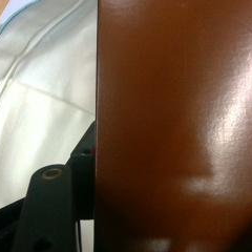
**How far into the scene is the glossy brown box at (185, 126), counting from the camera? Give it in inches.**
Around 2.8 inches.

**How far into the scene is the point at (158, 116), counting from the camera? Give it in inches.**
Around 2.8 inches.

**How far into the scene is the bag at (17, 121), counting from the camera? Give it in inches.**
Around 9.3 inches.

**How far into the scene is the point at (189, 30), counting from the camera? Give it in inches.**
Around 2.9 inches.

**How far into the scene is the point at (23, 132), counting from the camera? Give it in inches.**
Around 9.5 inches.

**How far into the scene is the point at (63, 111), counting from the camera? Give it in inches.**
Around 10.3 inches.

